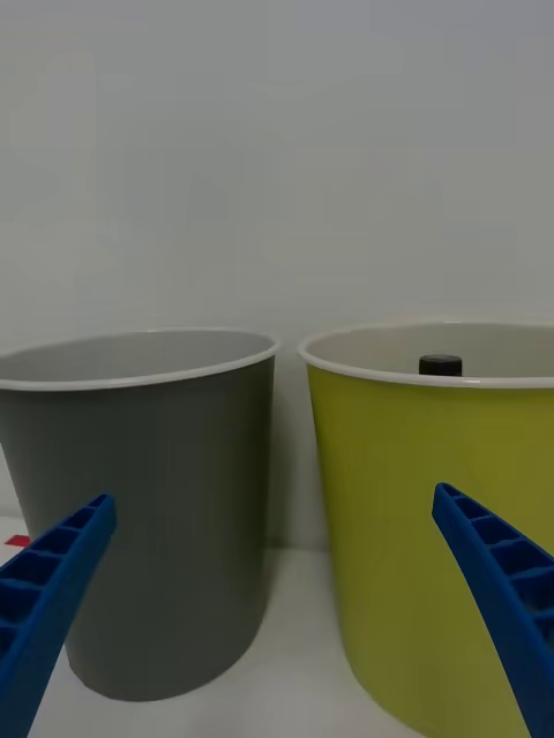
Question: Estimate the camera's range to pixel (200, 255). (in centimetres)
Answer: 41.1cm

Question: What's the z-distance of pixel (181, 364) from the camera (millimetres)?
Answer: 410mm

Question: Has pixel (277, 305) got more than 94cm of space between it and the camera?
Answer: No

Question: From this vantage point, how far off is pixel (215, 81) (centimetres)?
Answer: 37.8cm

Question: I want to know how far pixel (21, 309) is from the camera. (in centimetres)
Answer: 47.2cm

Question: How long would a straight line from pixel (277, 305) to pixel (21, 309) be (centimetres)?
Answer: 27.7cm

